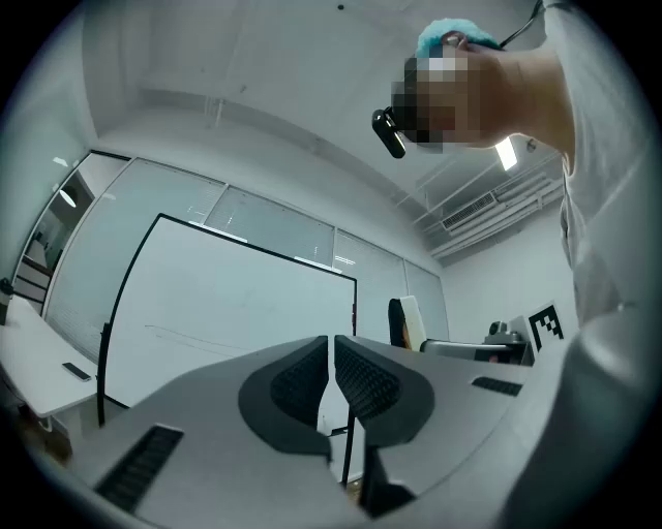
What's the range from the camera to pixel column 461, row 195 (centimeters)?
From the lens, pixel column 461, row 195 is about 207.9 centimeters away.
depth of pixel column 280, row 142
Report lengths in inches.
Looking through the camera, pixel column 280, row 142 is about 63.6 inches away.
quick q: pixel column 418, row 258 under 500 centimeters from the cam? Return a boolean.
True
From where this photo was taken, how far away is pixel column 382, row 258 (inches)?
Measured from the camera, pixel column 382, row 258 is 70.5 inches away.
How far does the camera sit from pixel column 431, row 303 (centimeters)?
The range from the camera to pixel column 431, row 303 is 204.1 centimeters.
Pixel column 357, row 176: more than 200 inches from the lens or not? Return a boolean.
False
